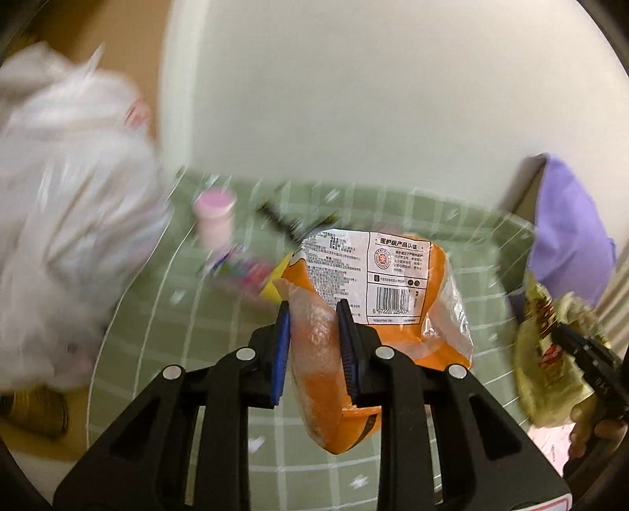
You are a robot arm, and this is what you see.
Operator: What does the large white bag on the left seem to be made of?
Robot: thin plastic
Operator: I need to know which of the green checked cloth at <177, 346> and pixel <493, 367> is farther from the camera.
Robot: pixel <493, 367>
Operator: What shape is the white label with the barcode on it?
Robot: roughly rectangular
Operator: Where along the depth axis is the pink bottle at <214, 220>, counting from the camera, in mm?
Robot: roughly 282 mm
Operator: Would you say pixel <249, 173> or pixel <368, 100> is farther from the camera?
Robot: pixel <249, 173>
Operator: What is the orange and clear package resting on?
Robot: a green checked cloth
